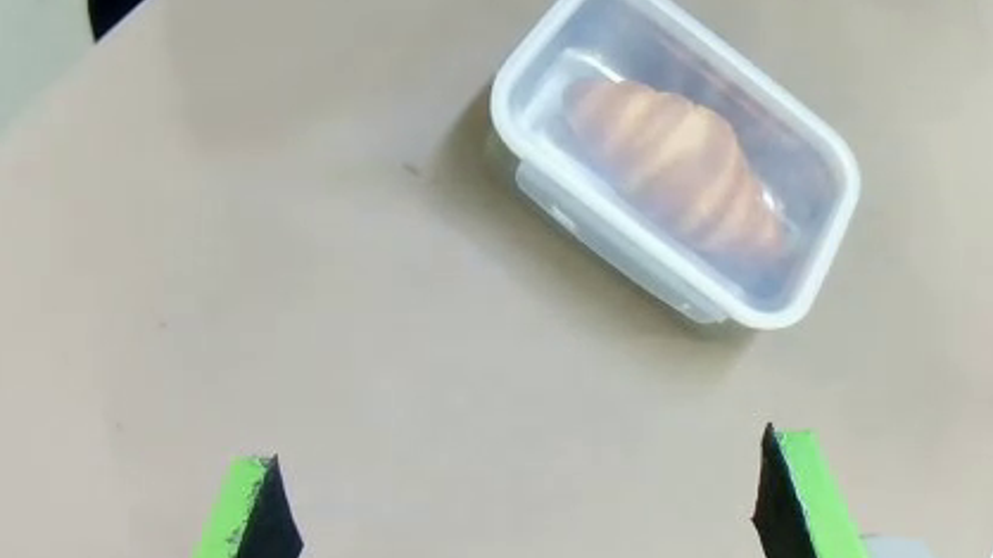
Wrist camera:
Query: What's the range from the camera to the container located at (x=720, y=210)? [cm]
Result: 44.2
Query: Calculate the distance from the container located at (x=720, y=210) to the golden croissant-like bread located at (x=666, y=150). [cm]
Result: 4.3
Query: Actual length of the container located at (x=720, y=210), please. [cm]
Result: 19.2
